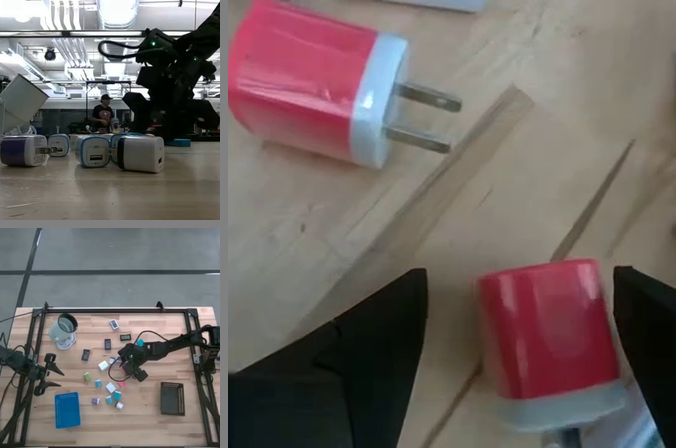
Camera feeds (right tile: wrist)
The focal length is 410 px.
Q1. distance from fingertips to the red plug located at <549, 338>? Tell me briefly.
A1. The Euclidean distance from the gripper fingertips to the red plug located at <549, 338> is 2.4cm.

